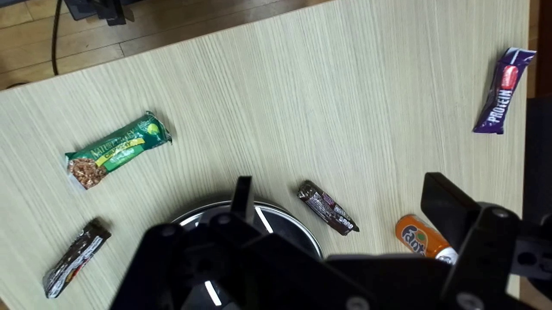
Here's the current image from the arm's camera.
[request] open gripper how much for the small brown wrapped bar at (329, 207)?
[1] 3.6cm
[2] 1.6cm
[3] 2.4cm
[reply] 1
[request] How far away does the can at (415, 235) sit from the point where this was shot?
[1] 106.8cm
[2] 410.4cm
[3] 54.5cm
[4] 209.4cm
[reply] 3
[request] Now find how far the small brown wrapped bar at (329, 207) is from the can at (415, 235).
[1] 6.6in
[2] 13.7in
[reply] 1
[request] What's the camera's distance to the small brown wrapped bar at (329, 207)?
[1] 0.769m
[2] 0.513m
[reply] 2
